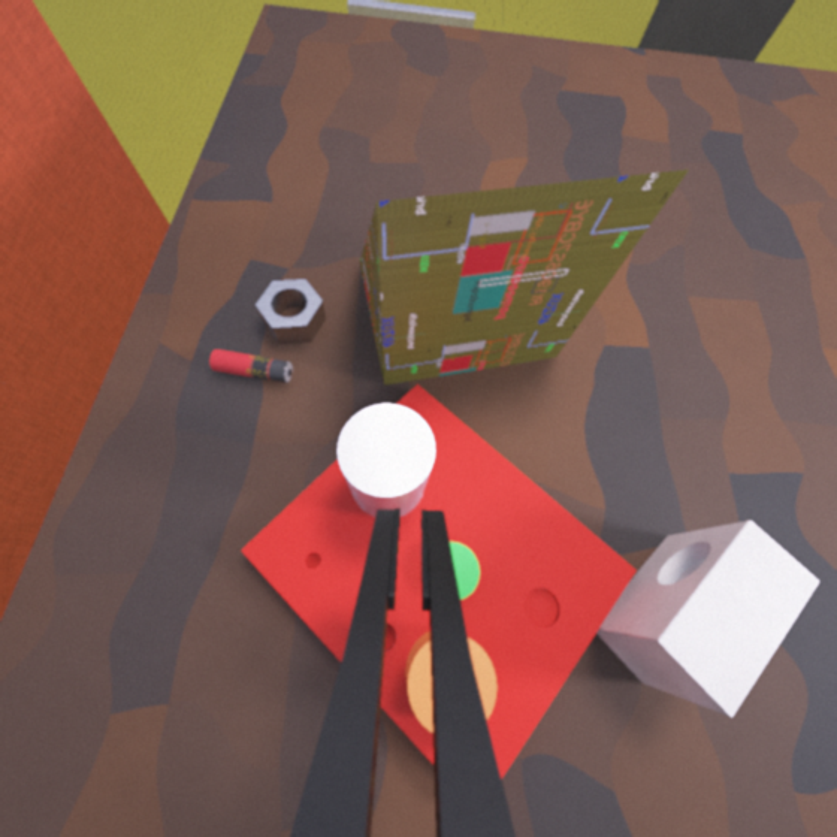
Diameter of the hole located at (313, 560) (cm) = 1
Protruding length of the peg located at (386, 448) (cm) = 6
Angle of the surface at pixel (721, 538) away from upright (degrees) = 0
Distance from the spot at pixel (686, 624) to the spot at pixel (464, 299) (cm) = 18
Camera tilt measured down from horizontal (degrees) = 67
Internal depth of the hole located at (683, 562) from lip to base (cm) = 1
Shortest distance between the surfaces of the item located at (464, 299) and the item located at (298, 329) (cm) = 3
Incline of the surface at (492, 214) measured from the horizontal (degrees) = 90
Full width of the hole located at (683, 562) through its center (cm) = 3
